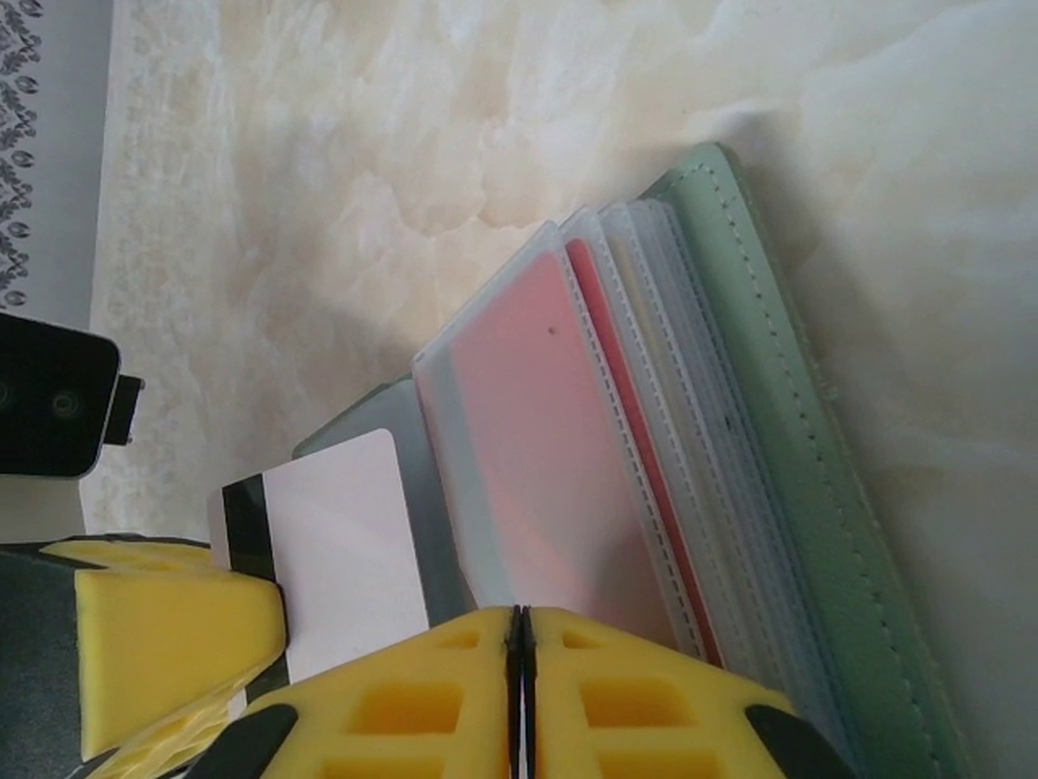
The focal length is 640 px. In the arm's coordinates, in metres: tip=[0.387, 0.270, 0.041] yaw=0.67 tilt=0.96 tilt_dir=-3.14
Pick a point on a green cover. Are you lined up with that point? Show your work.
Green cover: at (910, 737)
Where the gripper would land if lowered straight down: (641, 605)
Error right in the image: about 0.044 m
Error up in the image: about -0.007 m
Image right, in the arm's axes = (cos(yaw), sin(yaw)) = (cos(0.67), sin(0.67)) = (0.784, 0.621)
Image up, in the arm's axes = (-sin(yaw), cos(yaw)) = (-0.621, 0.784)
Move = error right * image right + error up * image up = 0.044 * (0.784, 0.621) + (-0.007) * (-0.621, 0.784) = (0.039, 0.022) m
Goal = tip + move = (0.387, 0.270) + (0.039, 0.022) = (0.426, 0.292) m
Length of the move = sqrt(0.039^2 + 0.022^2) = 0.045 m
Lined up (within 0.02 m)? 0.045 >= 0.02, so no
